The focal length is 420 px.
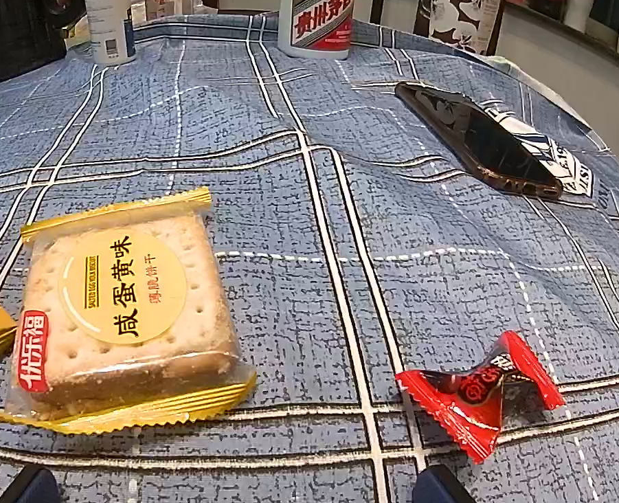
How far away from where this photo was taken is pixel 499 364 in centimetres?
12.0

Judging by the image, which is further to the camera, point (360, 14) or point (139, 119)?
point (360, 14)

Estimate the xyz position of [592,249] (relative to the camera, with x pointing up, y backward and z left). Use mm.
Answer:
(13, -227, -181)

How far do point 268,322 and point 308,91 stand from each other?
0.24 metres

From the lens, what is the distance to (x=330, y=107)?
30.3 cm

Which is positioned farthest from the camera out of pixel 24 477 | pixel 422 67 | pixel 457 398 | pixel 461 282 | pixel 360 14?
pixel 360 14

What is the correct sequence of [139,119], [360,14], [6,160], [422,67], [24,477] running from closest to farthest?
[24,477] → [6,160] → [139,119] → [422,67] → [360,14]

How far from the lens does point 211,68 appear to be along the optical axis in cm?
35.5

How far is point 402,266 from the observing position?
0.583 feet

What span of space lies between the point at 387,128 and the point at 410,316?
160mm

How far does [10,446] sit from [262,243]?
0.12 metres

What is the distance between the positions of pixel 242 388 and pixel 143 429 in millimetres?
32

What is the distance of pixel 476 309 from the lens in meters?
0.17

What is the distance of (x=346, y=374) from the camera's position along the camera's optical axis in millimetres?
133

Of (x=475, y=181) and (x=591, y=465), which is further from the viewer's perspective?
(x=475, y=181)

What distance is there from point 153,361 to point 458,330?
4.42 inches

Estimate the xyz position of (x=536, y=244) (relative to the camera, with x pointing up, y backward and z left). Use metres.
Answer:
(0.010, -0.213, -0.127)

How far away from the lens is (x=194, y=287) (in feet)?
0.42

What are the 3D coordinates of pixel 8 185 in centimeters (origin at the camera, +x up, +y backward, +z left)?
(4.8, -19.9, 16.9)

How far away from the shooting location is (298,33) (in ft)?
1.31

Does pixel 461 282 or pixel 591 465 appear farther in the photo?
pixel 461 282

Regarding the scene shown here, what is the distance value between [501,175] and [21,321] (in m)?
0.26

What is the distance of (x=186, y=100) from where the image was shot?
26.2 cm
